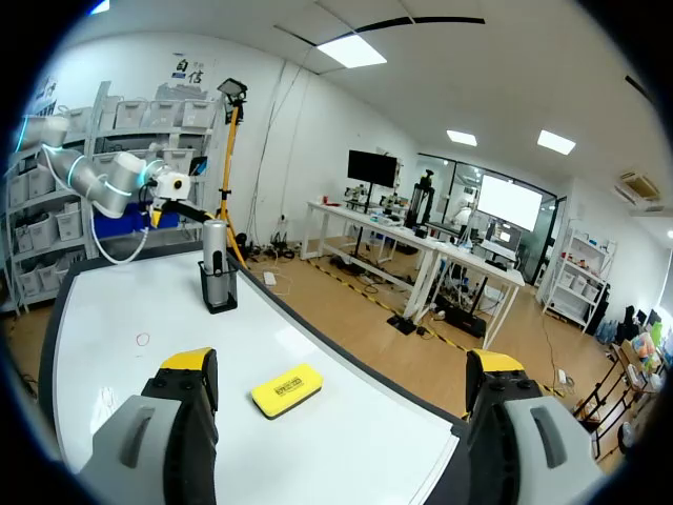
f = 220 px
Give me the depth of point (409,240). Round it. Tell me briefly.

The range from the camera to point (409,240) is 179 centimetres.

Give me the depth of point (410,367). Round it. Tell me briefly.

The range from the camera to point (410,367) is 139 centimetres.

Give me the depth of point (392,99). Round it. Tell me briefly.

The range from the camera to point (392,99) is 308 centimetres.

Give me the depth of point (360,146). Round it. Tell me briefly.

The range from the camera to point (360,146) is 373 centimetres.

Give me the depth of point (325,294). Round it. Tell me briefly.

The range from the camera to point (325,294) is 216 centimetres.

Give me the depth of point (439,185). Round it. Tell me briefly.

The range from the camera to point (439,185) is 533 centimetres.

